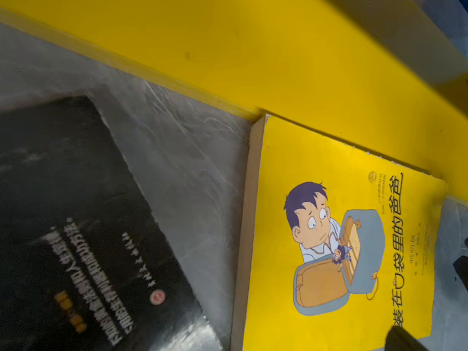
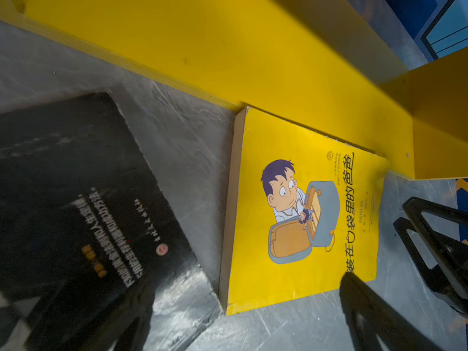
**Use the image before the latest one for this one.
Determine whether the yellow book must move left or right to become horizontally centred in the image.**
Left.

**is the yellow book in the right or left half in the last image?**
Right.

